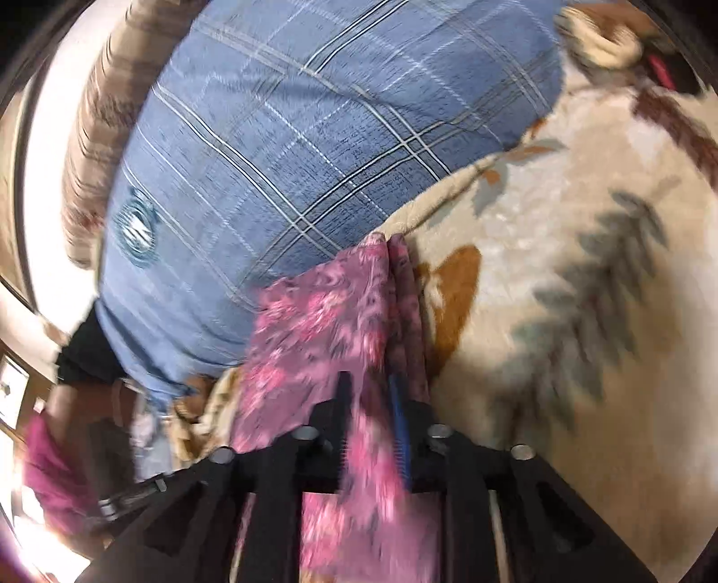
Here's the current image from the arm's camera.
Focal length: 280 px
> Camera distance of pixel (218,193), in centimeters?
29.4
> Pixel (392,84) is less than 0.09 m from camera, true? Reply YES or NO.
NO.
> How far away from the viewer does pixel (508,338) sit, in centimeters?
12.2
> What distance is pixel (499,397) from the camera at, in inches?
4.4
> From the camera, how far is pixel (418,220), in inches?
10.4
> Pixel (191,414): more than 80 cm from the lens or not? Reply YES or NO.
NO.
